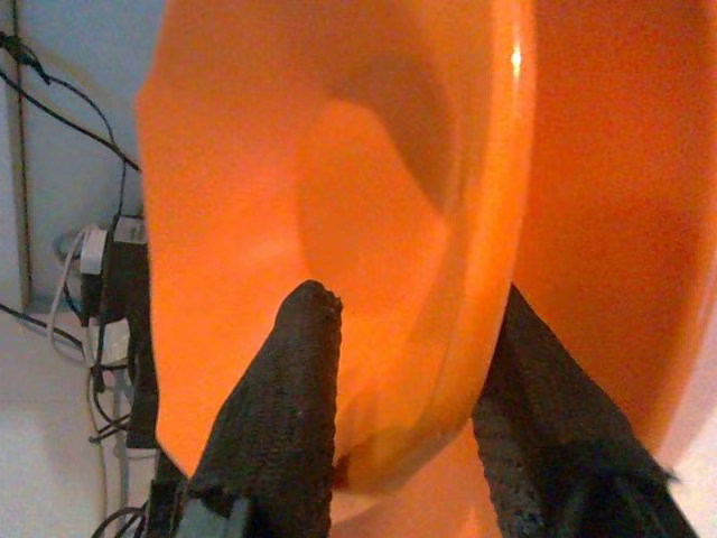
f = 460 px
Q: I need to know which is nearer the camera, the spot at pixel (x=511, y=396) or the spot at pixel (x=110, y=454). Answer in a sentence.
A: The spot at pixel (x=511, y=396) is closest.
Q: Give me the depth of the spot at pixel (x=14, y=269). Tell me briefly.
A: Somewhere near 55.2 cm.
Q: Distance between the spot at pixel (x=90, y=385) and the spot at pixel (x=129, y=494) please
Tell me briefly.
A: Roughly 14.8 cm.
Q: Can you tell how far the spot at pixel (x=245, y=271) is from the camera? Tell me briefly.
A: 20.3 cm from the camera.
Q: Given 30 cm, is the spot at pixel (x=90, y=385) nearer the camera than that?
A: no
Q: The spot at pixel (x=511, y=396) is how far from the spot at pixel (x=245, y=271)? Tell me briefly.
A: Just about 15.8 cm.
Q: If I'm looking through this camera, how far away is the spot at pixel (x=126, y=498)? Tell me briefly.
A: Roughly 50.1 cm.
